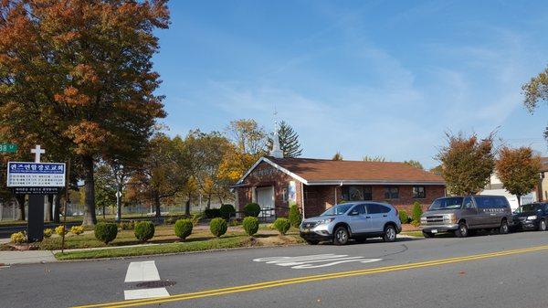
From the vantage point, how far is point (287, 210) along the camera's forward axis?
3362 centimetres

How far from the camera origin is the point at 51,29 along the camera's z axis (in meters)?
27.0

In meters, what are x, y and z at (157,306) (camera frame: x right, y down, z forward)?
(-1.77, 2.32, 7.63)

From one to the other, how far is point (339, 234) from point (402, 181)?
18.3m

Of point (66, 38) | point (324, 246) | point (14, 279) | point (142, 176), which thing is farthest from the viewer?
point (142, 176)

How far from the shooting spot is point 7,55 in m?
26.8

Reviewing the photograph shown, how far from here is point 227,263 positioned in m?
13.1

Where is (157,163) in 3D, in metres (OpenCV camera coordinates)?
(-12.18, 0.96, 52.41)

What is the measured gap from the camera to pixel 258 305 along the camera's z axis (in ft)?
25.0

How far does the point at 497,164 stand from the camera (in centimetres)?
3950

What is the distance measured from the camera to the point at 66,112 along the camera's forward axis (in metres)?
28.8

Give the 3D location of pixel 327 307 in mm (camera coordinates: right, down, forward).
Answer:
(794, 2280, 7445)

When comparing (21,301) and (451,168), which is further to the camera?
(451,168)

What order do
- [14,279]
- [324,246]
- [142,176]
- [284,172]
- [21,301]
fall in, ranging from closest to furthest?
[21,301] → [14,279] → [324,246] → [284,172] → [142,176]

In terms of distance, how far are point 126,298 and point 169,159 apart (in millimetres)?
47085

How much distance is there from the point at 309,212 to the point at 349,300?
24.6 metres

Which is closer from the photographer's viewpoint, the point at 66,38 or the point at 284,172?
the point at 66,38

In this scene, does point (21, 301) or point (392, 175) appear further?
point (392, 175)

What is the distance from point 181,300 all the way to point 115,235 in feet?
39.0

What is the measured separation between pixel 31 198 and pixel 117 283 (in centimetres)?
1156

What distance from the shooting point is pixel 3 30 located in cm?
2644

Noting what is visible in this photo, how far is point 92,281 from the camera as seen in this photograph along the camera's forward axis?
10383mm

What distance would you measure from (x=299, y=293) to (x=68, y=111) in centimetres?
2432
